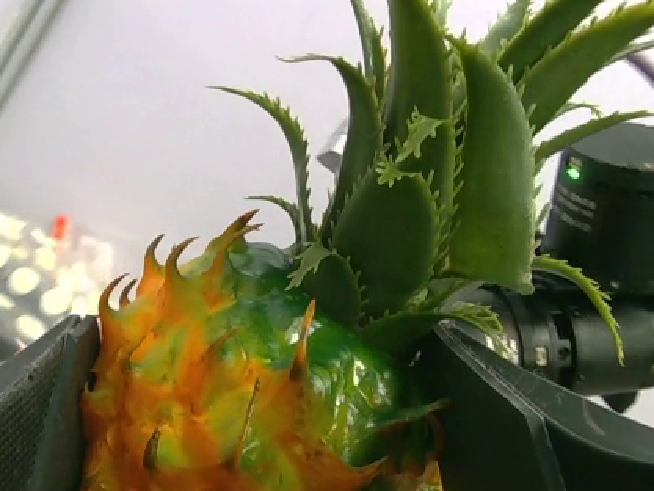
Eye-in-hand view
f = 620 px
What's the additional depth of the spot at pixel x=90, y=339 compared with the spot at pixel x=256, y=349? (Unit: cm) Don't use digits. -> Two centimetres.
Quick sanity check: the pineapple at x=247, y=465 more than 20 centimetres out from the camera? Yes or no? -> No.
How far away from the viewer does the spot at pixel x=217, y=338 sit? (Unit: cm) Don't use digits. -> Eleven centimetres.
